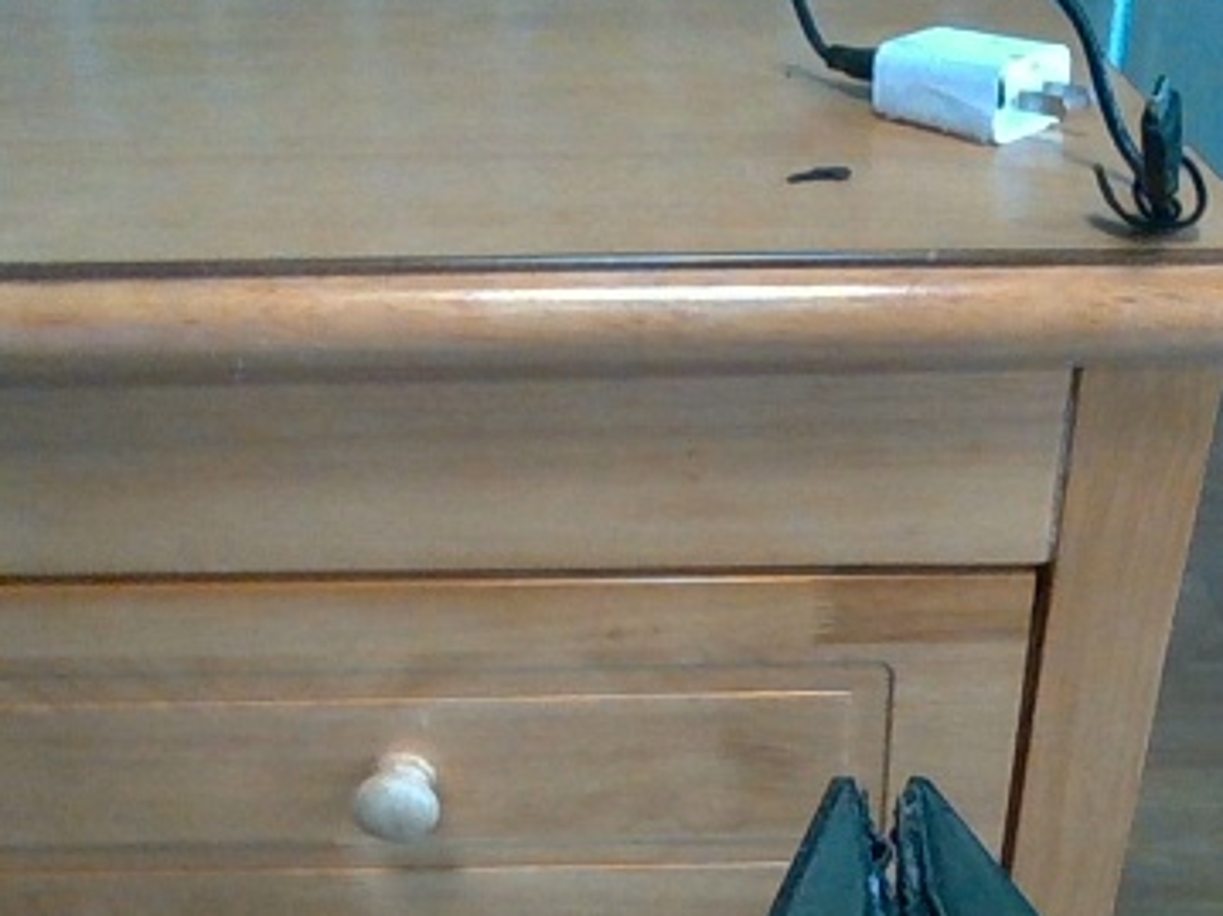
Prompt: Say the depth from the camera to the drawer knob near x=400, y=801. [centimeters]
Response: Approximately 39.4 centimeters.

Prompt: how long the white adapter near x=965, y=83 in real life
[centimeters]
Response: I make the white adapter near x=965, y=83 about 6.1 centimeters.

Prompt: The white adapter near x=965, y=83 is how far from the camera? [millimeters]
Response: 395 millimeters.

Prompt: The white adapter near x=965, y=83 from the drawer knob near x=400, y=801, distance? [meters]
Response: Around 0.266 meters, point to point.

